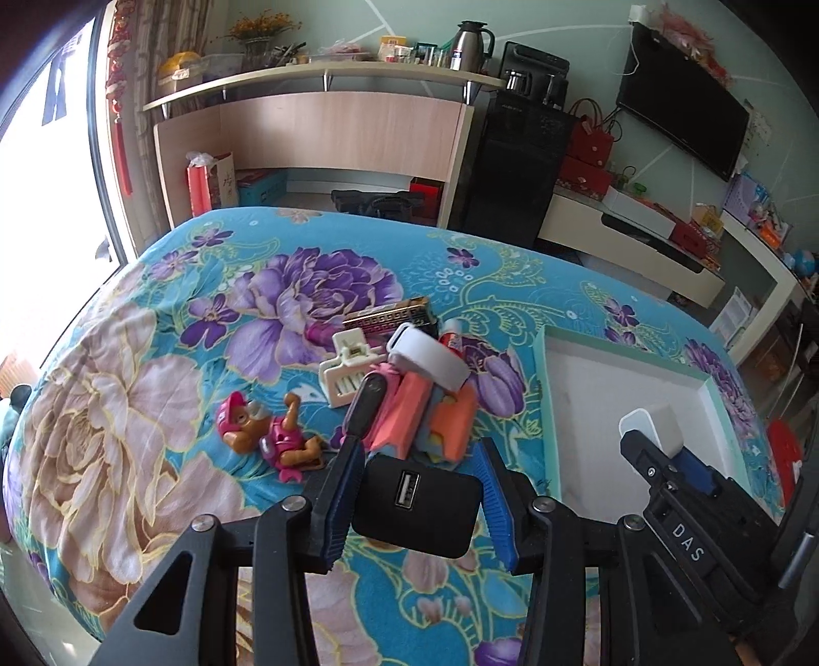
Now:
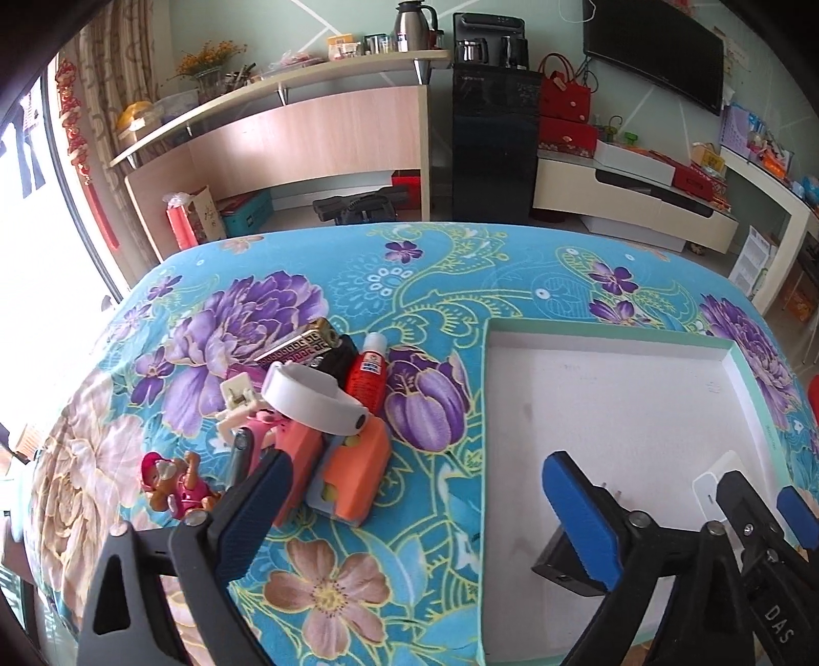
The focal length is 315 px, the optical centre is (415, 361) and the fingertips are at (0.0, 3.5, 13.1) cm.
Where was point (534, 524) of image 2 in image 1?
[576, 477]
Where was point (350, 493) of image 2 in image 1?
[455, 440]
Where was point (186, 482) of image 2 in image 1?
[284, 424]
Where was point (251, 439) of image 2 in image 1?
[385, 384]
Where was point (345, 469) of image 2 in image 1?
[449, 421]
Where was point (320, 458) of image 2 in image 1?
[426, 410]
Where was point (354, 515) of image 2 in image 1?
[457, 458]
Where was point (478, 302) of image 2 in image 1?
[525, 312]
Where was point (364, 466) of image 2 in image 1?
[463, 421]
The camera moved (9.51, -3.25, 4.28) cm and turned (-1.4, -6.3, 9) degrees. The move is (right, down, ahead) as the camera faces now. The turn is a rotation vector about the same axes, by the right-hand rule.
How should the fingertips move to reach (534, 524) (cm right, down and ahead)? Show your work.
In image 1: (576, 477)
Lens distortion: too large to triangulate
Depth by eye ≈ 16.0 cm
Right of the camera ≈ 7.1 cm
Down from the camera ≈ 9.7 cm
Offset = (right, down, depth) - fingertips = (7.1, 9.7, 16.0) - (0.0, 3.5, 13.1) = (7.1, 6.2, 2.9) cm
Between the fingers? no
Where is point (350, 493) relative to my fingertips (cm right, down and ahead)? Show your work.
In image 1: (455, 440)
Lens distortion: small
Corrected for the turn = (455, 440) rotated by (1.4, 6.3, -9) degrees = (502, 423)
Shift in x = 502 - 350 = 152 px
Pixels from centre = 502 - 415 = 87 px
Depth = (focal length · move right - pixels from centre · move ahead) / shift = (315 · 9.51 - 87 · 4.28) / 152 = (2995.65 - 372.36) / 152 = 2623.29 / 152 = 17.3 cm
Right of the camera ≈ -3.8 cm
Down from the camera ≈ 7.8 cm
Offset = (right, down, depth) - fingertips = (-3.8, 7.8, 17.3) - (0.0, 3.5, 13.1) = (-3.8, 4.3, 4.2) cm
Between the fingers? no
